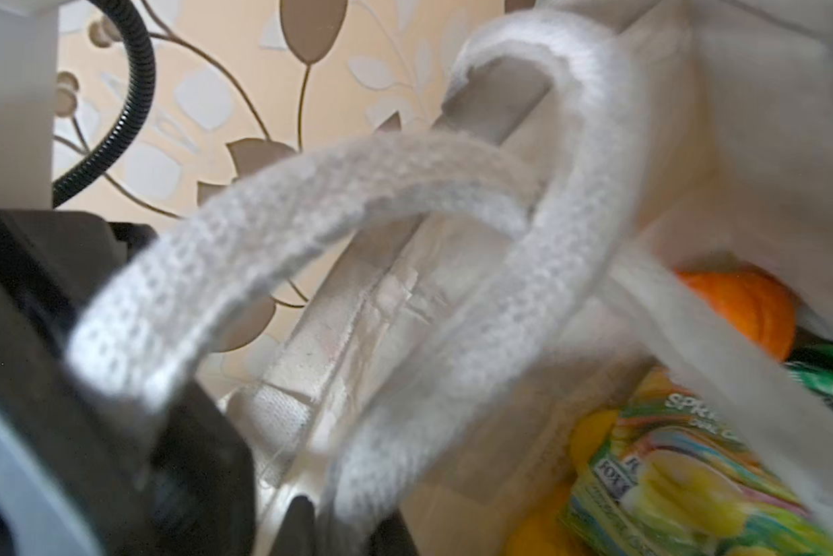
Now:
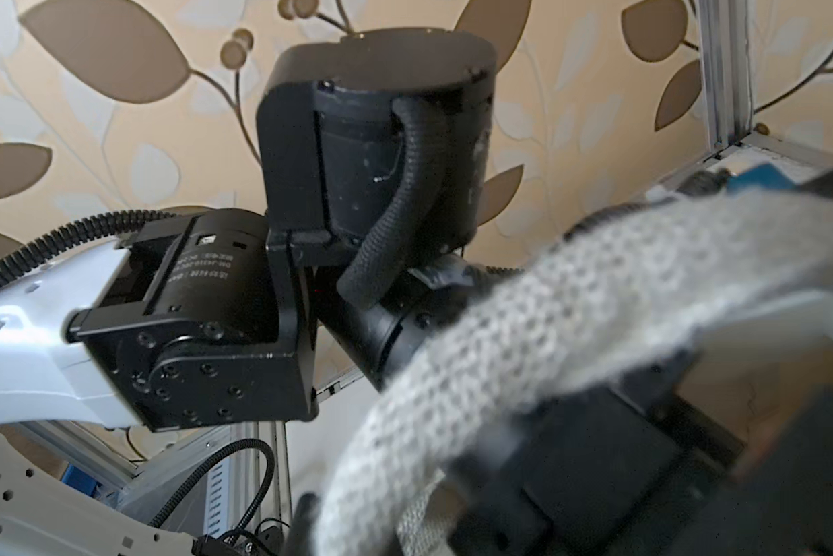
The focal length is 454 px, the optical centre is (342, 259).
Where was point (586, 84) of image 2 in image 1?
[428, 14]
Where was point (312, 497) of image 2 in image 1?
moved
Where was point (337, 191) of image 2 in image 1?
moved
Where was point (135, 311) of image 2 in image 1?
moved
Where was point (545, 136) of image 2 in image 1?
[407, 77]
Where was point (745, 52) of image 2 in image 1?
out of view
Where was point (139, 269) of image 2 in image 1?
moved
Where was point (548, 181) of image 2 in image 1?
[427, 119]
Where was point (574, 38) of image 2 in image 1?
out of view
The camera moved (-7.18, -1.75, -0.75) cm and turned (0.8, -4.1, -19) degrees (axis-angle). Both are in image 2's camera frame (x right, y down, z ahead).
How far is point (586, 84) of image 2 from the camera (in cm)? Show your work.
Same point in image 1: (428, 14)
Lens distortion: small, but non-square pixels can throw off triangulation
Depth ≈ 57.3 cm
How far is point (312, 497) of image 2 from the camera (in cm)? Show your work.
Same point in image 1: it moved, so can't triangulate
Depth ≈ 8.9 cm
